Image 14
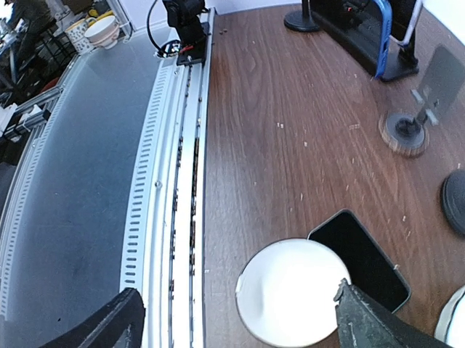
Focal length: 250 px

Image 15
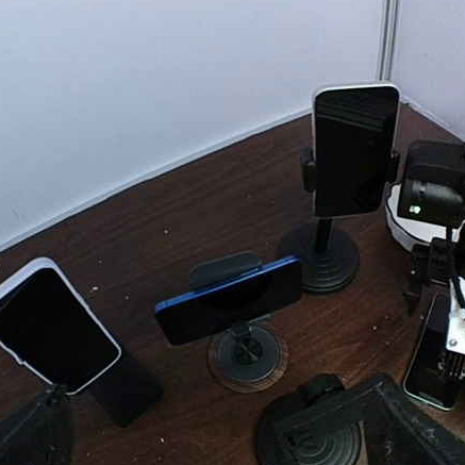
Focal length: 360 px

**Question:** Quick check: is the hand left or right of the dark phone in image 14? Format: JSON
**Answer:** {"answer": "left"}

